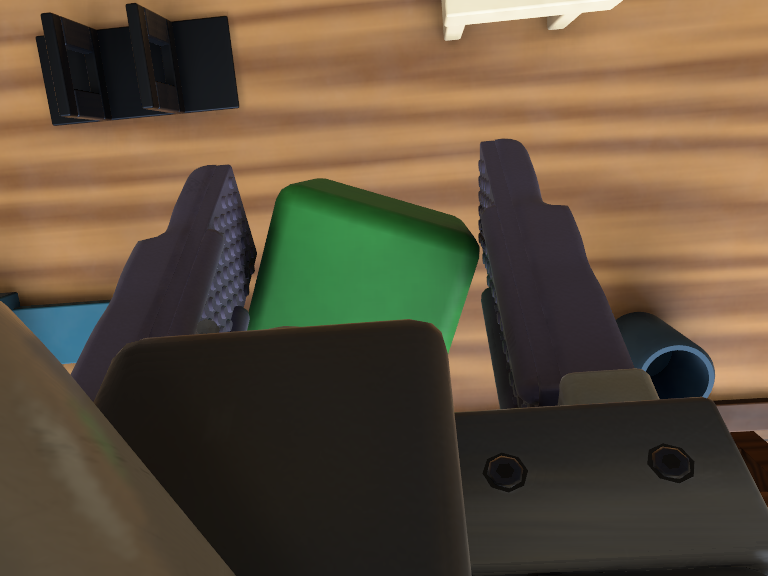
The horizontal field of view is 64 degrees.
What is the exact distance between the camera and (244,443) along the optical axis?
4.8cm

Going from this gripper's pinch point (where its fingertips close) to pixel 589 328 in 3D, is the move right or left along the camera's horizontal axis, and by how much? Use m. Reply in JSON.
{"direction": "right", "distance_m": 0.038}

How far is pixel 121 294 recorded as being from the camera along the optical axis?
0.115 meters

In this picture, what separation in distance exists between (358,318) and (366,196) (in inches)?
1.40

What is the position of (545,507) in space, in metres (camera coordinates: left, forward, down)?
(-0.017, 0.065, 0.023)

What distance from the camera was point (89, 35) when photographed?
545 millimetres

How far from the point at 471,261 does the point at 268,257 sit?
0.155 ft

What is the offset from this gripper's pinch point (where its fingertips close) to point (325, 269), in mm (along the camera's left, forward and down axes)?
(8, -13, 18)

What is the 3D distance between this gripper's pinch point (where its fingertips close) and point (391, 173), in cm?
42.8

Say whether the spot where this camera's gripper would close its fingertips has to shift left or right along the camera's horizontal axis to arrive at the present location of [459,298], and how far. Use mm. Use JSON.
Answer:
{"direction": "right", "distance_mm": 23}

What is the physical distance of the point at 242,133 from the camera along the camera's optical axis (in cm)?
57.6

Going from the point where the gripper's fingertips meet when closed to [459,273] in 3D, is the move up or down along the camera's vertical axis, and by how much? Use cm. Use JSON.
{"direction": "down", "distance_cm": 1.9}

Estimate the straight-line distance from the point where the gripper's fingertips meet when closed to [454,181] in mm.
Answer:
431

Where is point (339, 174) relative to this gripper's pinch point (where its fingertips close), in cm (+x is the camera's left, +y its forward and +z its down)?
(3.6, 42.2, -8.4)

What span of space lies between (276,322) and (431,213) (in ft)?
0.173

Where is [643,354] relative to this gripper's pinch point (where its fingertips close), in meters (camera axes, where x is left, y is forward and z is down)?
(-0.218, 0.350, 0.076)

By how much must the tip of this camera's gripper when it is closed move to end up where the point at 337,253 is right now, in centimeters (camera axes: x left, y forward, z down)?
(0.5, -1.4, 1.4)

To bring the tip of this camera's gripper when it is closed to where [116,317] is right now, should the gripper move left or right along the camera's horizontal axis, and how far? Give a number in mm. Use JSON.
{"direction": "left", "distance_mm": 41}

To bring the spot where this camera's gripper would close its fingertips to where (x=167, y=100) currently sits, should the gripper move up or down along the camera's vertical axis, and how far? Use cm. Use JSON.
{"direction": "up", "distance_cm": 13.8}

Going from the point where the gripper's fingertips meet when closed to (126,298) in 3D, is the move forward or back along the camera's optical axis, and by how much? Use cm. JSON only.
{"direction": "back", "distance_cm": 4.3}
